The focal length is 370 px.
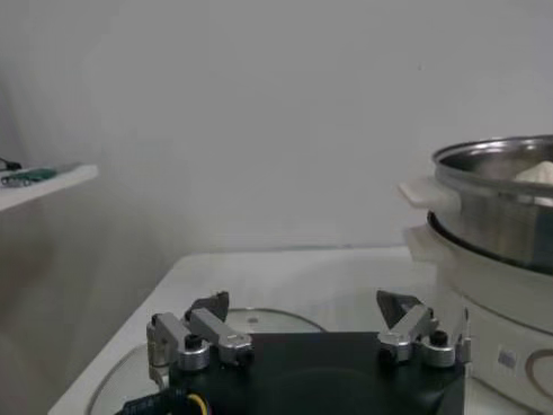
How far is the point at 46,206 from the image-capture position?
0.803 m

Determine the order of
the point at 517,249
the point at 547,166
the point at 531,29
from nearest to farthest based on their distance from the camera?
the point at 517,249
the point at 547,166
the point at 531,29

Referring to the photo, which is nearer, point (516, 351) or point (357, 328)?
point (516, 351)

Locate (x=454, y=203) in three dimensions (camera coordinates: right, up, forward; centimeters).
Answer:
(16.9, 0.4, 34.6)

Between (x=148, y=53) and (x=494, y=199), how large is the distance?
0.626 metres

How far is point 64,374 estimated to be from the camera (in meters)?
0.939

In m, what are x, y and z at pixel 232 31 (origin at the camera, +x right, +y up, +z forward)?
(-0.077, 0.309, 0.653)

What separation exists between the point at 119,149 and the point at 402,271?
1.922 ft

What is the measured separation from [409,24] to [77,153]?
674mm

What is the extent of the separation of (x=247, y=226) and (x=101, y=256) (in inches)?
13.38

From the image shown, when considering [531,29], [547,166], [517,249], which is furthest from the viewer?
[531,29]

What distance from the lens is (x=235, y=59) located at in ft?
2.185

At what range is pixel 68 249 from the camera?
32.61 inches

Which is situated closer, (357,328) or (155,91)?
(357,328)

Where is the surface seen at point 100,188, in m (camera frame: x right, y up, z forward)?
(-0.365, 0.038, 0.775)

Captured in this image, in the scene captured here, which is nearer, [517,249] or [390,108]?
[517,249]

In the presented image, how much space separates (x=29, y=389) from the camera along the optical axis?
968 mm

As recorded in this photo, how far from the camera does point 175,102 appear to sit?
702 mm

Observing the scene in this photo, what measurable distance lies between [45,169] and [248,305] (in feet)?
1.273

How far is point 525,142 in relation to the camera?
1.570 feet

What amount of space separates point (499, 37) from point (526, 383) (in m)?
0.538

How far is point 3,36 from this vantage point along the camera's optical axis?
709mm

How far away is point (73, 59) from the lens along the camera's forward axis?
0.703 m
